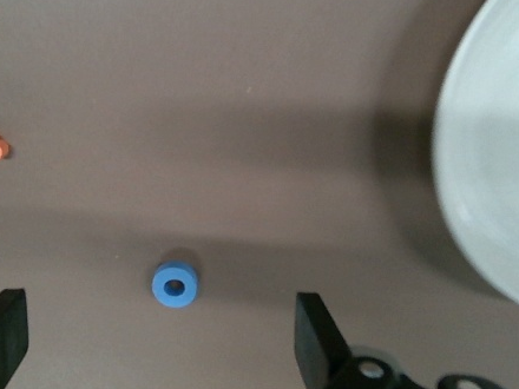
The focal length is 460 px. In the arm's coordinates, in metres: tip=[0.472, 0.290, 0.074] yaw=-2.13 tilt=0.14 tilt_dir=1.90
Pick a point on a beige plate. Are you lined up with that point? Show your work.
Beige plate: pixel (510, 184)
Going straight down, the gripper lands at: (187, 213)
Error right in the image ≈ 0.158 m
Error up in the image ≈ 0.021 m
Image right, in the arm's axes = (cos(yaw), sin(yaw)) = (cos(-2.13), sin(-2.13)) = (-0.531, -0.848)
Image up, in the arm's axes = (-sin(yaw), cos(yaw)) = (0.848, -0.531)
Move = error right · image right + error up · image up = 0.158 · (-0.531, -0.848) + 0.021 · (0.848, -0.531) = (-0.066, -0.145) m
Target = tip + move = (0.472, 0.290) + (-0.066, -0.145) = (0.406, 0.145) m
Distance to move = √((-0.066)² + (-0.145)²) = 0.159 m
Lined up (within 0.02 m)? 0.159 ≥ 0.02, so no
